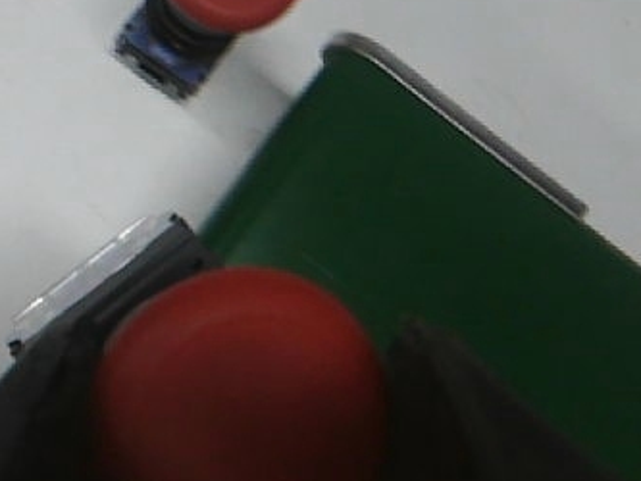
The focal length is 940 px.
Q1. The point at (39,233) from the point at (376,268), distance (cm)?
A1. 10.6

Q2. Is the point at (570,476) set back farther from the camera than the point at (584,349)? (Y/N)
A2. N

Q3. how far is the point at (584,349) from the point at (570,476) in real life
[cm]
A3. 17.1

